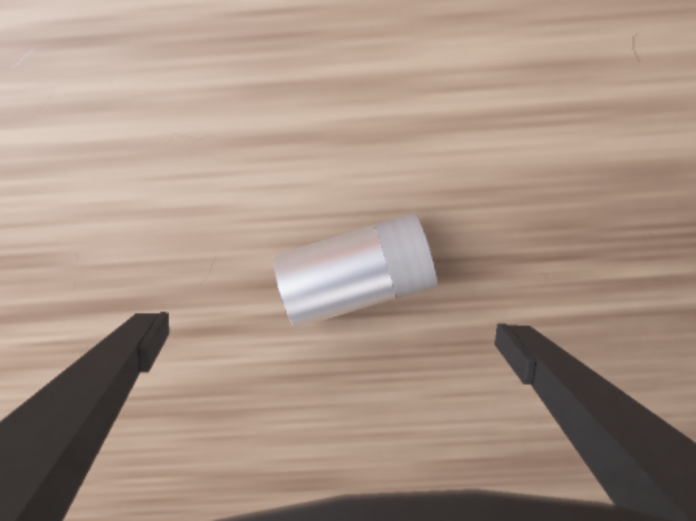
Question: Before grasping the spot at (547, 205), should you move the gripper right? Write 1 for yes and 0 for no.
Answer: 1

Question: Report the horizontal and vertical correction that brings the gripper in line with the battery at (355, 270). Use cm. Number only. Positive means right and down.
Answer: (0.9, -0.5)

Question: left/right distance from the fingertips to the spot at (22, 326)
Use cm. Number only. Count right as positive.
Answer: -11.3

